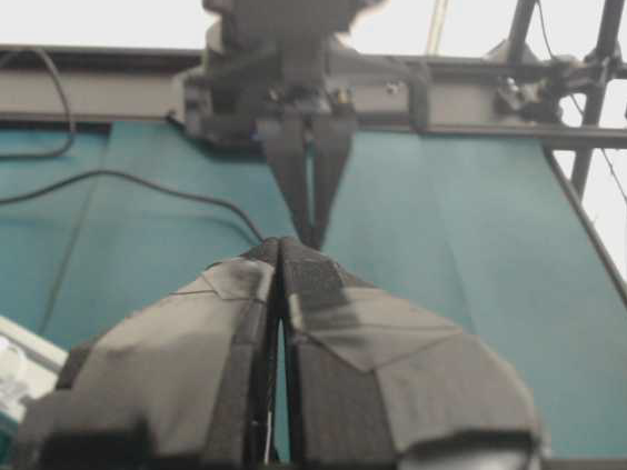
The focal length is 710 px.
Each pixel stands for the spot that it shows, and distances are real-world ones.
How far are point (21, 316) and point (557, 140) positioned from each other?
1.965 ft

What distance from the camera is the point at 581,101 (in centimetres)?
88.3

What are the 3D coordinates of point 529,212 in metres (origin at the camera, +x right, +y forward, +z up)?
(0.209, 0.691, 0.022)

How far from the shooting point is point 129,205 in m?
0.656

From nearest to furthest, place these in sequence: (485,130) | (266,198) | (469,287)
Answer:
(469,287) → (266,198) → (485,130)

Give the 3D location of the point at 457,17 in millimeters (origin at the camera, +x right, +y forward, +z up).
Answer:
(287, 1413, 435)

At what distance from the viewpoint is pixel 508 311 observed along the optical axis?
57.5cm

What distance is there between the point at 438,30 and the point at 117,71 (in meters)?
0.766

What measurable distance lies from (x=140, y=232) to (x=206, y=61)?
0.242m

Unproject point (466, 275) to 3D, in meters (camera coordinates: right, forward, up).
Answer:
(0.130, 0.607, -0.034)

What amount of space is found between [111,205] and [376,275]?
0.255 m

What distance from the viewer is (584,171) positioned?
776 millimetres

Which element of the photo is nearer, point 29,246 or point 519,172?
point 29,246

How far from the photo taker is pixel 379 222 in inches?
25.94

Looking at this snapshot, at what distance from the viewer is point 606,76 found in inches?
33.66

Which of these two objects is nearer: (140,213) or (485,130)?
(140,213)

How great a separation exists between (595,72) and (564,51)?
59 millimetres

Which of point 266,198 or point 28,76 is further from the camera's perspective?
point 28,76

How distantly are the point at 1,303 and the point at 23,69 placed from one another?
0.443 meters

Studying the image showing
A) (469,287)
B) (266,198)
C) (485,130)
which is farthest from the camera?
(485,130)

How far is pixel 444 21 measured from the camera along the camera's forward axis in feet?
4.663

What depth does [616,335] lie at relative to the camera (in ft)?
1.848

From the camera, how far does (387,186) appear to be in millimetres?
711
